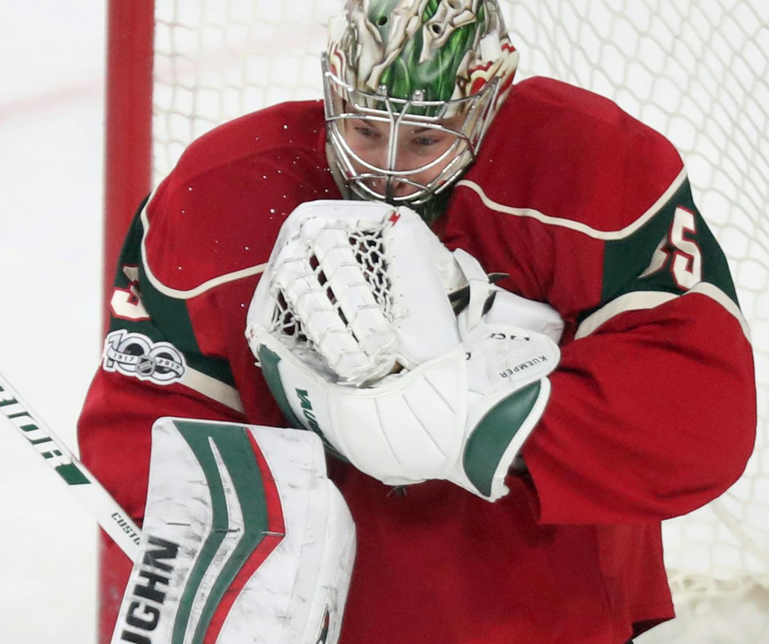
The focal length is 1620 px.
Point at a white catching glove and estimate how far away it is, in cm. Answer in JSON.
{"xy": [405, 351], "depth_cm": 174.1}
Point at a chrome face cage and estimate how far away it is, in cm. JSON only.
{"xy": [395, 118], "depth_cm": 190.3}
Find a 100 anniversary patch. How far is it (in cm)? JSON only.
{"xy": [142, 357], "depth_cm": 198.2}
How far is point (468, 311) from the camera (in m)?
1.849
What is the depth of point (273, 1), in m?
2.472
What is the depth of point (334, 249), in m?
1.748
